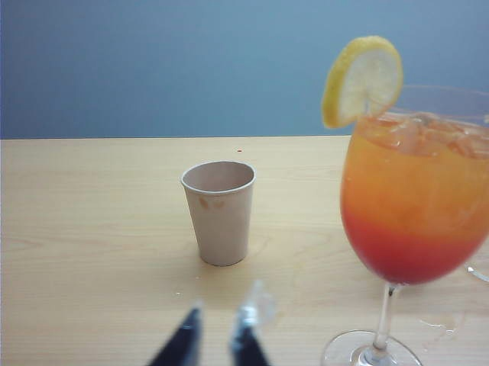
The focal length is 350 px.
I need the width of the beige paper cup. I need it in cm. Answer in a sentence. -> The real-world width of the beige paper cup is close to 6.1 cm.
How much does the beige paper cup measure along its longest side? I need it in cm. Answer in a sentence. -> Tip to tip, the beige paper cup measures about 11.0 cm.
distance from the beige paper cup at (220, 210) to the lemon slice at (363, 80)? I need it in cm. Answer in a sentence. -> The beige paper cup and the lemon slice are 19.1 cm apart.
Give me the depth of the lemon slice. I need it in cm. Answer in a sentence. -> The photo places the lemon slice at a depth of 16.9 cm.
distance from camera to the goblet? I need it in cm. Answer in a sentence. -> Along the camera's viewing axis, the goblet is 15.6 cm out.
